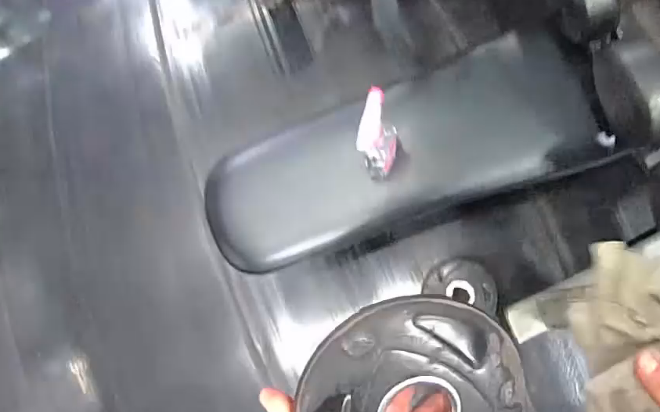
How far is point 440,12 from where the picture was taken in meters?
1.383

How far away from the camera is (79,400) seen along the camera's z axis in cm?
148.4

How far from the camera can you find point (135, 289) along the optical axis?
1.502 metres

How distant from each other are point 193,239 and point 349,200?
2.271 ft

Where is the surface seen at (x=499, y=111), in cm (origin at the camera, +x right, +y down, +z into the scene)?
(30.5, -17.3, 83.1)

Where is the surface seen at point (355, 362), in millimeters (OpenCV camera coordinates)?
(16, 110, 329)

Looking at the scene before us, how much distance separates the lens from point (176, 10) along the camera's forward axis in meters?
1.671

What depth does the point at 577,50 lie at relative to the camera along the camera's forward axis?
81.2 cm

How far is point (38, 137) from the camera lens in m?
1.677

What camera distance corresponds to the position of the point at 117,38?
163.9cm

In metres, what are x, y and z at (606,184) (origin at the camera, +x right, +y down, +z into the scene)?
(0.776, -0.061, 1.210)

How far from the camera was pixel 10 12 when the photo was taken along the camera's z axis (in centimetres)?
191.4

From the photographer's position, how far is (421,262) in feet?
4.040
